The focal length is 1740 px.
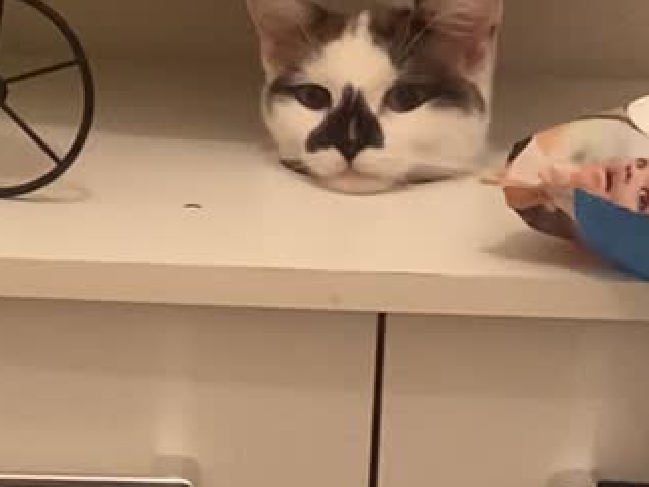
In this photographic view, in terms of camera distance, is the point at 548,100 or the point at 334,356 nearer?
the point at 334,356

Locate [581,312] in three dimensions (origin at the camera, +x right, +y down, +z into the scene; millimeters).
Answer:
(117, 31, 798)

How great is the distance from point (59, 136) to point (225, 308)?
23 cm

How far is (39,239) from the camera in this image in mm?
818

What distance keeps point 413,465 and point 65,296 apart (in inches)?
7.3

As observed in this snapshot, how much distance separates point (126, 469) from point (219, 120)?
28 centimetres

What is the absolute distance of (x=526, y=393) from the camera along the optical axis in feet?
2.72

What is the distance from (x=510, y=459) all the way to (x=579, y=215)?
0.13 meters

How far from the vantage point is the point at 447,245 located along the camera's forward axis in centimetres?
83

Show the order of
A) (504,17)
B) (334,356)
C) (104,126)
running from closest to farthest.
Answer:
(334,356) → (104,126) → (504,17)

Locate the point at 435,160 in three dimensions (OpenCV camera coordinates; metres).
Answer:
(0.06, -0.04, 0.92)

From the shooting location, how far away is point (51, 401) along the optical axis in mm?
836

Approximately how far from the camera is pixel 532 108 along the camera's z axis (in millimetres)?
1119

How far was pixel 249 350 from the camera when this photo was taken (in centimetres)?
82

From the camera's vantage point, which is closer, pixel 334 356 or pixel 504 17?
pixel 334 356

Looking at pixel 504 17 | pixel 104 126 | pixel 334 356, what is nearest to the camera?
pixel 334 356

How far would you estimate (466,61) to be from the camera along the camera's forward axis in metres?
0.91

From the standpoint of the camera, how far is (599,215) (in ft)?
2.57

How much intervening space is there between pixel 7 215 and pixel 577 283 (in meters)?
0.28

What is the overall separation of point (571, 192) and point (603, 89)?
404 mm

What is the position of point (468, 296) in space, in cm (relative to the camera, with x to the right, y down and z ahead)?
(7, 2, 79)

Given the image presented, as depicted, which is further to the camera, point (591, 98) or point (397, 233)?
point (591, 98)

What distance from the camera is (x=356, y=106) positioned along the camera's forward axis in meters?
0.90
